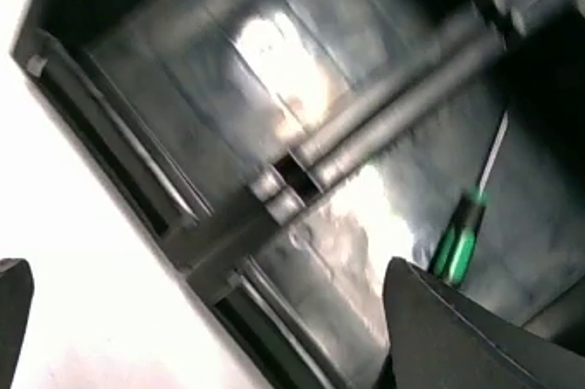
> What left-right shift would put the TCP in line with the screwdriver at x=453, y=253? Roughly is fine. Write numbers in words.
Right four inches
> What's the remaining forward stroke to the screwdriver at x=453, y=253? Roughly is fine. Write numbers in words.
Three inches
